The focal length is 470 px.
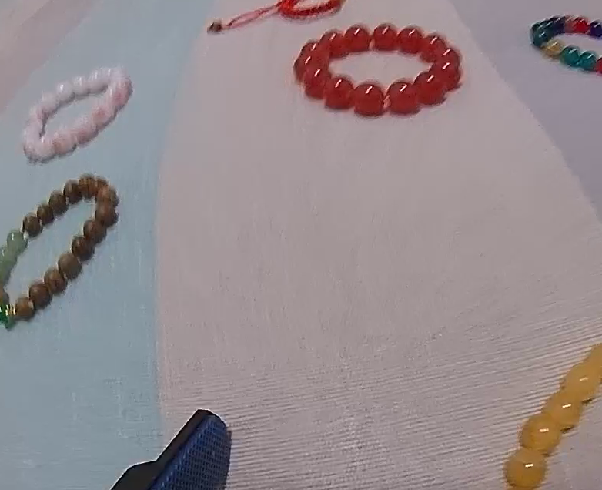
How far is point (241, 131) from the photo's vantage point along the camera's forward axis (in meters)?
0.191

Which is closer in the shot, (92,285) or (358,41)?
(92,285)

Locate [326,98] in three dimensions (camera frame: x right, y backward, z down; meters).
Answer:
(0.008, -0.190, -0.060)

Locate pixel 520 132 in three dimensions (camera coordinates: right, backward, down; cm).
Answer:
(8.2, -16.5, -4.5)

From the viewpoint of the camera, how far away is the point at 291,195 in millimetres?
163

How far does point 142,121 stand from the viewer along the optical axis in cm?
21.2

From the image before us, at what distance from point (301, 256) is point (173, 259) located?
0.044m

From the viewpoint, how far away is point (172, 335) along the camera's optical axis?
0.138 metres

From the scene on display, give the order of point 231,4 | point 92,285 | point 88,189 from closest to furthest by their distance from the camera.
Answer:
point 92,285, point 88,189, point 231,4

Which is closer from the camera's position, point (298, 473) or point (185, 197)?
point (298, 473)

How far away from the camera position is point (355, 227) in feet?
0.489

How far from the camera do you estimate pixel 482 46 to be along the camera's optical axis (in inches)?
8.24

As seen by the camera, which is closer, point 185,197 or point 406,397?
point 406,397

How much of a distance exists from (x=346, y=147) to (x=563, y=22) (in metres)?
0.158

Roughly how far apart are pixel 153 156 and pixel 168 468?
13.8 cm

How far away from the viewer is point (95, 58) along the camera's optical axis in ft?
0.936

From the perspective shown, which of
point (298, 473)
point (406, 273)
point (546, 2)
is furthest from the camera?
point (546, 2)

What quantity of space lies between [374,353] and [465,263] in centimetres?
3.9

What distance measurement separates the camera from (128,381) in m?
0.131

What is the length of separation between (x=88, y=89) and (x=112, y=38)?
0.281ft

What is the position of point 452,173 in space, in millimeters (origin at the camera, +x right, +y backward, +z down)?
(51, -157, -25)

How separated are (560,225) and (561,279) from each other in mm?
22

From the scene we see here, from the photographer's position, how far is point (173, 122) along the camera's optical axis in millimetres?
205
